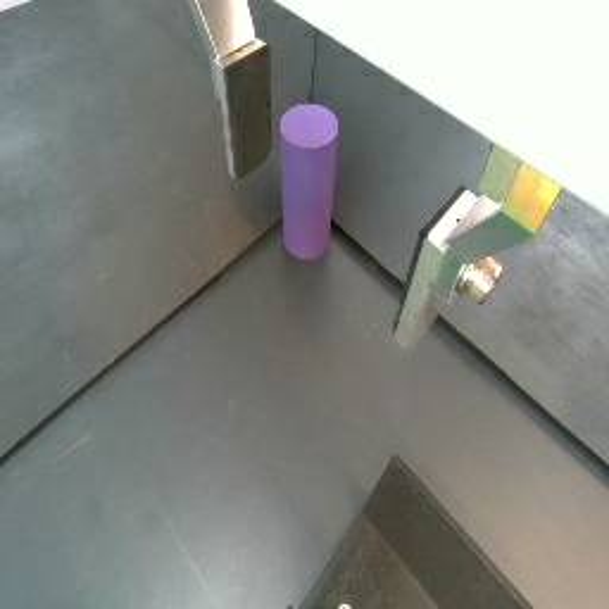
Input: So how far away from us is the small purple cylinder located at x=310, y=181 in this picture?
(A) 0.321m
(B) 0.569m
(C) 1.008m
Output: A
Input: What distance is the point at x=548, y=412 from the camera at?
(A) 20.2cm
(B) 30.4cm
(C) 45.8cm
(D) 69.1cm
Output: B
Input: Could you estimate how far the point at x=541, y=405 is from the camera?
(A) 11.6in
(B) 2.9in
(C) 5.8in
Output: A
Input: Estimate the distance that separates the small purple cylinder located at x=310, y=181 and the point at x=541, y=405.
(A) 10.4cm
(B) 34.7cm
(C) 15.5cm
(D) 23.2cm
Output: D
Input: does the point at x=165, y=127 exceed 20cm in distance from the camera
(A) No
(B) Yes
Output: B
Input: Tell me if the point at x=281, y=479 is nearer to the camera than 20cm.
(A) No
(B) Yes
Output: A
